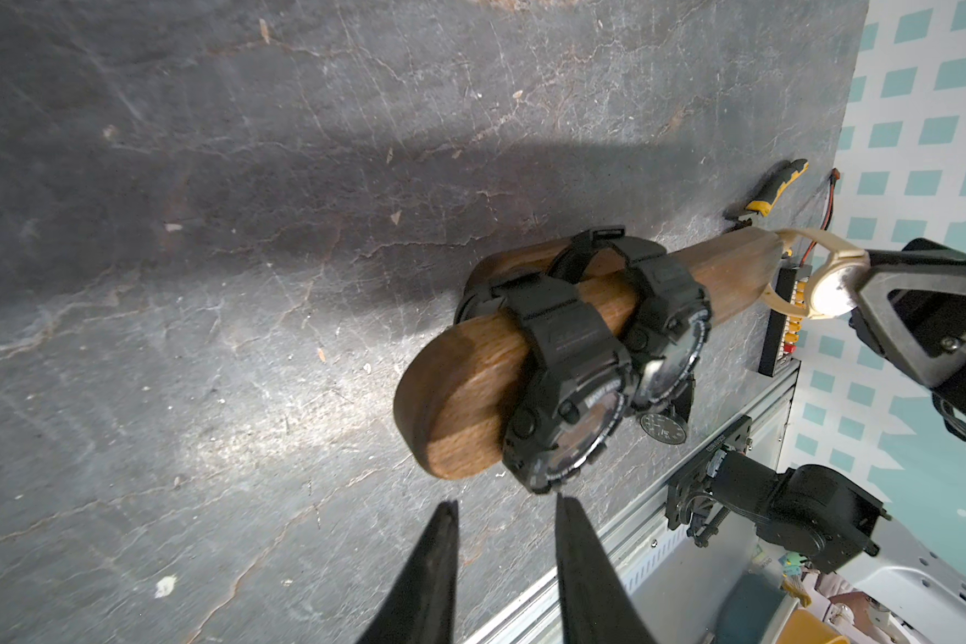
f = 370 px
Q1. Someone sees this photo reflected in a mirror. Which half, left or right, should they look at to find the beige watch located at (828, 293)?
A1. Left

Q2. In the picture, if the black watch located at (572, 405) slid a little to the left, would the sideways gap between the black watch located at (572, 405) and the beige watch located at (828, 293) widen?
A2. Yes

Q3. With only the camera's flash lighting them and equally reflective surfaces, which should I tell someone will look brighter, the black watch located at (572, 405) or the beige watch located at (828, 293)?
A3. The black watch

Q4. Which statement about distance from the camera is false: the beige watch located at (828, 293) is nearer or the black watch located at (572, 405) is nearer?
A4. The beige watch is nearer

